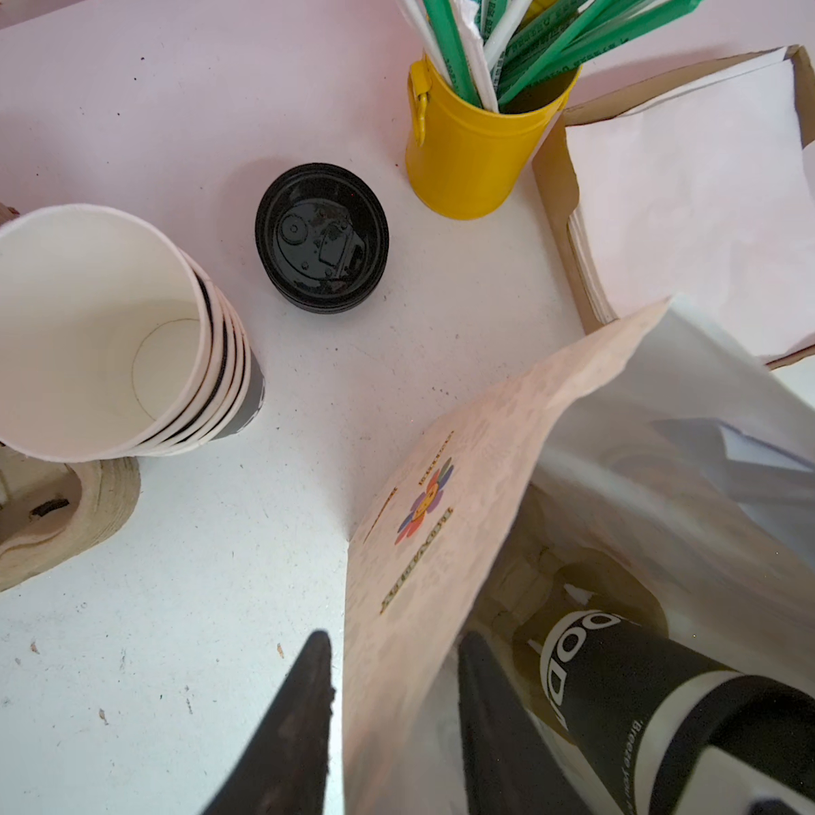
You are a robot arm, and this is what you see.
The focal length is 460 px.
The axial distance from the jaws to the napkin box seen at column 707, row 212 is 30.9 cm.
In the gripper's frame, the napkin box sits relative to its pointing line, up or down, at 5.2 cm up.
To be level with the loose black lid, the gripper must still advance 28.1 cm.
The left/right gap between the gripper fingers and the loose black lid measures 5.1 cm left.
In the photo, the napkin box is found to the right of the gripper.
